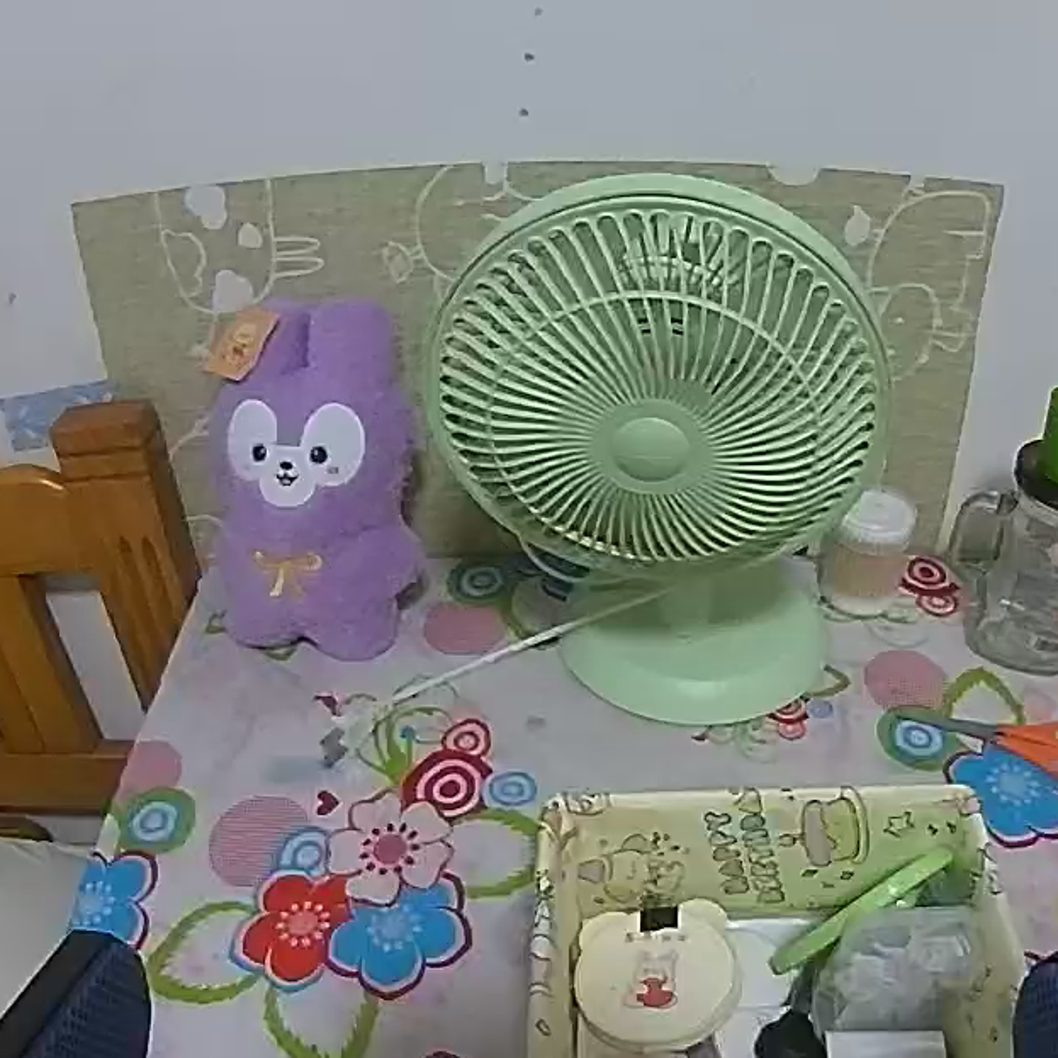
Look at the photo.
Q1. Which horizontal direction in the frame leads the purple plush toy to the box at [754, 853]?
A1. Right

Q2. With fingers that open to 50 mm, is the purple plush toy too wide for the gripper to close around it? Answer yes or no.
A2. Yes

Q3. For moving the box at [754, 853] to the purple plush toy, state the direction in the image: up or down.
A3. Up

